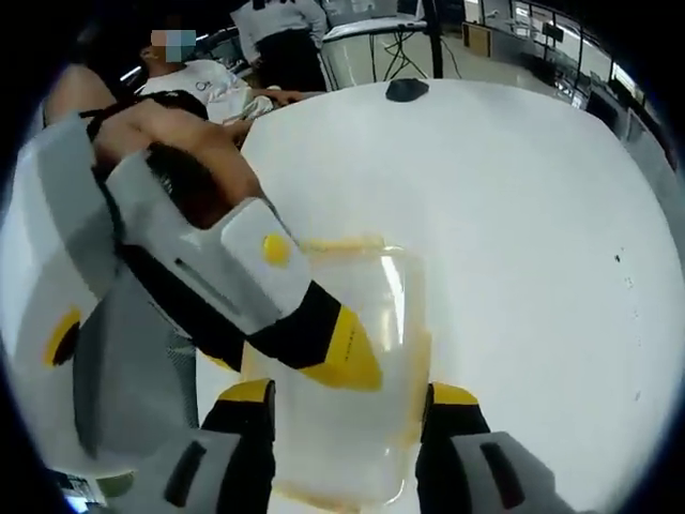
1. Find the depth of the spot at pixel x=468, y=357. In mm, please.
163
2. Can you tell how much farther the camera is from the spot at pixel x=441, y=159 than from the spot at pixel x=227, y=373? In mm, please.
39
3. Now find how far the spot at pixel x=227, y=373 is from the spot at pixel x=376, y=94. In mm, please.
536
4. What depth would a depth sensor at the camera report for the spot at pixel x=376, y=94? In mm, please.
355
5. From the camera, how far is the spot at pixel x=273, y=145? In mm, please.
353
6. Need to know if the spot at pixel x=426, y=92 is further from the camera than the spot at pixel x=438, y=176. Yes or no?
Yes.
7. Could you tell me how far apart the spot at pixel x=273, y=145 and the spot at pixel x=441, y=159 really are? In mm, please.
289
